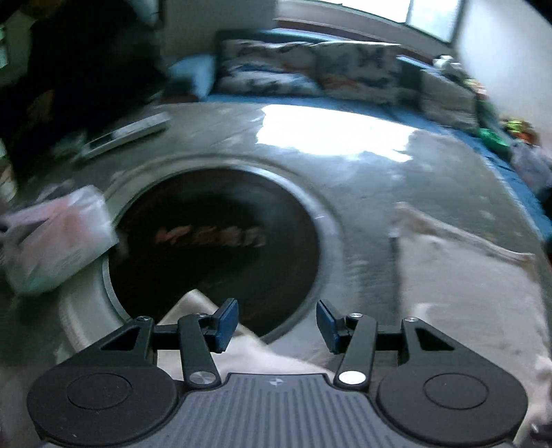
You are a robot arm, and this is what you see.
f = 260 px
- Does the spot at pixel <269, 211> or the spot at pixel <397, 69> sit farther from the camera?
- The spot at pixel <397, 69>.
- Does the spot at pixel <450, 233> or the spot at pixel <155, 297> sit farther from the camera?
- The spot at pixel <450, 233>.
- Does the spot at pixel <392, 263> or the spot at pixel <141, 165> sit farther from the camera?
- The spot at pixel <141, 165>.
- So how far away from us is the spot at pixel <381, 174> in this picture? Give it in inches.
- 13.4 inches.
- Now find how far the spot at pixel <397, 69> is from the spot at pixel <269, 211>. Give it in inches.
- 70.5 inches.
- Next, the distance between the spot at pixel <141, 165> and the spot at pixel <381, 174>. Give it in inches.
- 13.3 inches.
